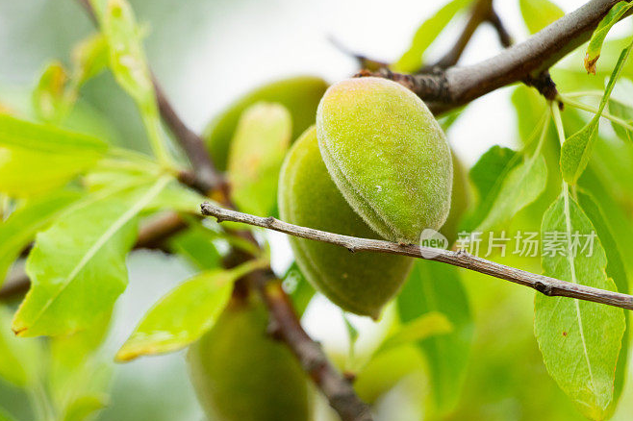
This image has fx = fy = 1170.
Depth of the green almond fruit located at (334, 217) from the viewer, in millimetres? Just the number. 234
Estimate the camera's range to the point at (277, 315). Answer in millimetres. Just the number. 294
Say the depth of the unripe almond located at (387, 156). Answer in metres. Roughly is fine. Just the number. 0.21
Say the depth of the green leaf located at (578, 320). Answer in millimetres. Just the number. 214
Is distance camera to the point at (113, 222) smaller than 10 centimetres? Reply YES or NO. NO.
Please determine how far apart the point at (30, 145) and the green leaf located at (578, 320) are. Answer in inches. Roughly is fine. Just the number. 5
